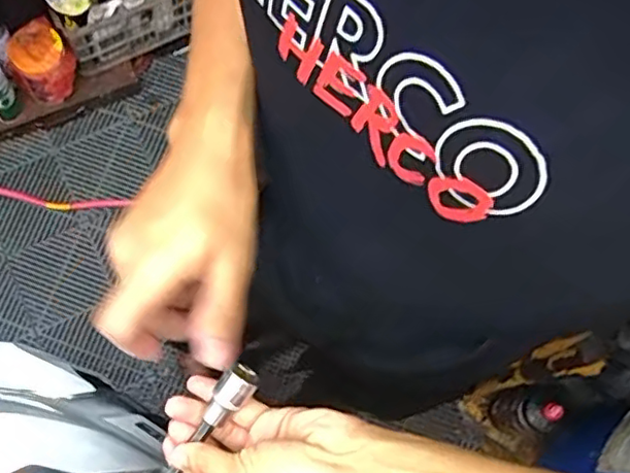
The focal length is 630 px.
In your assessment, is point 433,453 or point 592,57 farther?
point 433,453

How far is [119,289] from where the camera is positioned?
1.072 ft

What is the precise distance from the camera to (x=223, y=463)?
0.344m

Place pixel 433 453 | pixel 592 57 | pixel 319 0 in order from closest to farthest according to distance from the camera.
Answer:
1. pixel 592 57
2. pixel 319 0
3. pixel 433 453

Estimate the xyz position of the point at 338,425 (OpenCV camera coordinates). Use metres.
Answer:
(0.012, 0.102, 0.331)

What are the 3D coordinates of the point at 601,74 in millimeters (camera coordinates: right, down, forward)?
(73, -40, 194)

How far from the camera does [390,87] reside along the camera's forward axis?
9.98 inches

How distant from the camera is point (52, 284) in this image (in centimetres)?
133.5

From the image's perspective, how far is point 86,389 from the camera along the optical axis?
21.02 inches

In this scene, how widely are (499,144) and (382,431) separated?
0.170 m

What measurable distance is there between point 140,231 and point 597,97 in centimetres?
22.2

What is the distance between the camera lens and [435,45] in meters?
0.225

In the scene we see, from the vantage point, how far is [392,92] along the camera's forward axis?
254 millimetres

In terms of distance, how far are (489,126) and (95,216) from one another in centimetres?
130.1

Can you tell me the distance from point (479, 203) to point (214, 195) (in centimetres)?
15.1

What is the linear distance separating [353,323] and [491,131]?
1.039 feet

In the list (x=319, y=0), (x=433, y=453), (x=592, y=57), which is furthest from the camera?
(x=433, y=453)

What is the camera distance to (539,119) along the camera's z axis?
0.212 m

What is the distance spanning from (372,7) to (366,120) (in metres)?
0.050

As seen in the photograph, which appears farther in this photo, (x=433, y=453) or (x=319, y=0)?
(x=433, y=453)

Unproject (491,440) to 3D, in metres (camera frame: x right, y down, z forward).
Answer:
(0.369, 0.448, 1.381)

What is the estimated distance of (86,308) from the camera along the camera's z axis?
134.0 centimetres
